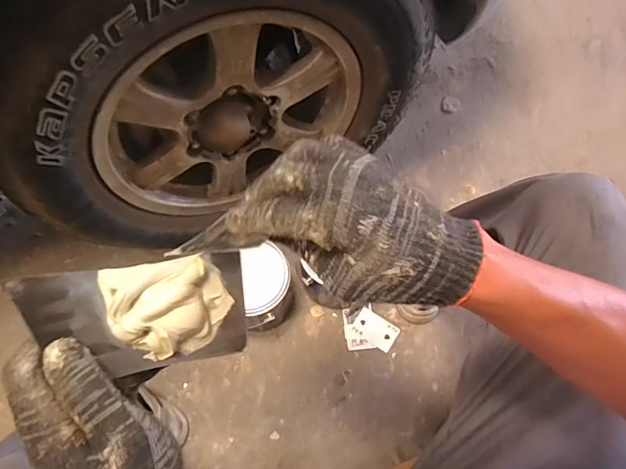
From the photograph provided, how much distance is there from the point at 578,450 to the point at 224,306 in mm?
357

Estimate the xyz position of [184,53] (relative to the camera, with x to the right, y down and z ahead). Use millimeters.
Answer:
(-171, -242, 580)

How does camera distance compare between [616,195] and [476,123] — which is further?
[476,123]

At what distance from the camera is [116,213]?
0.701 metres

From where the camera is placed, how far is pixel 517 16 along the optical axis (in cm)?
125.0

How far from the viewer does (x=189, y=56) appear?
1.930 feet

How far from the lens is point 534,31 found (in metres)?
1.243

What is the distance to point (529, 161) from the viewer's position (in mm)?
1071

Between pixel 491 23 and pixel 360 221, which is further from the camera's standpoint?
pixel 491 23

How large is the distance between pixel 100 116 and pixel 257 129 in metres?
0.260

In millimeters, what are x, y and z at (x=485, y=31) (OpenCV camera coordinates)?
(461, -546, 1232)

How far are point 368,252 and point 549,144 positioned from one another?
1006mm

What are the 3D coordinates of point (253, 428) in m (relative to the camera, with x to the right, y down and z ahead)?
(-0.112, 0.361, 0.819)

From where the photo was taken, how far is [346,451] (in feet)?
2.606

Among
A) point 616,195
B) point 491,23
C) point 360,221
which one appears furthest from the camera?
point 491,23

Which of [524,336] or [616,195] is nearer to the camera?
[524,336]

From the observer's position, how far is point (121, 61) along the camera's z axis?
0.483 metres

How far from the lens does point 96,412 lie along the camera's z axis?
22.9 centimetres

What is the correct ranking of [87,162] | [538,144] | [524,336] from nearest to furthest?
1. [524,336]
2. [87,162]
3. [538,144]

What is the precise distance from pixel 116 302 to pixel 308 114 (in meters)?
0.617

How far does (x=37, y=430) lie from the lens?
218mm

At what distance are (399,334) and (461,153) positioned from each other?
475mm

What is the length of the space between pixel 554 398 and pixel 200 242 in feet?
1.165
